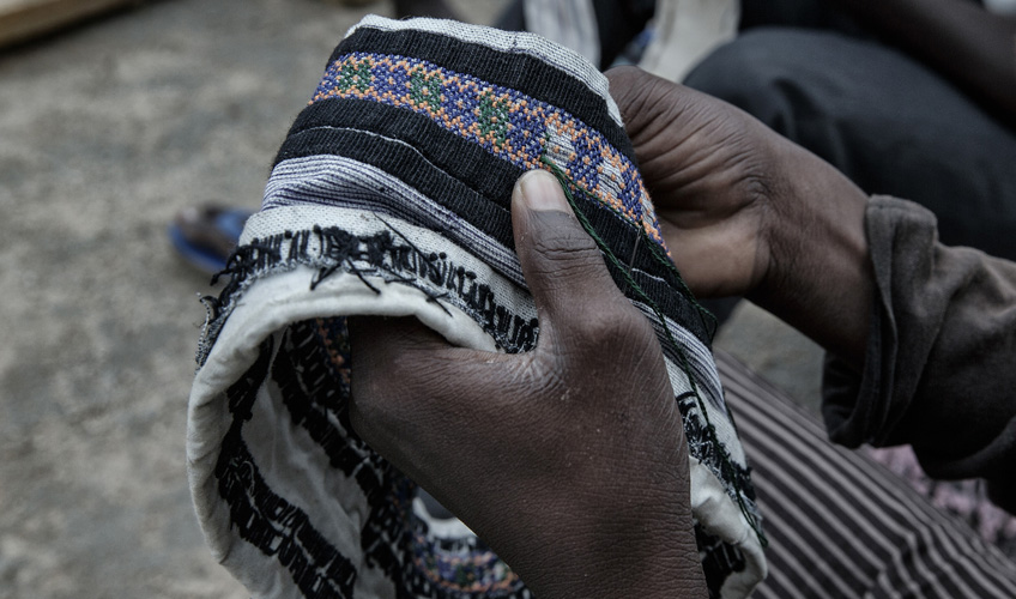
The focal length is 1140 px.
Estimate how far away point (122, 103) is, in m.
1.47
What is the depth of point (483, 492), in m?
0.45
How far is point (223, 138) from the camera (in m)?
1.43
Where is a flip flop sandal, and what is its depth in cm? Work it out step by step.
Location: (207, 235)
Endpoints: (174, 247), (252, 212)
Size in pixels = sqrt((252 - 174)^2 + (247 - 212)^2) = 85 px
True size ≈ 8.9 cm
Distance from the camera = focal length * true size / size in pixels = 1140 * 8.9 / 85 = 119.4 cm
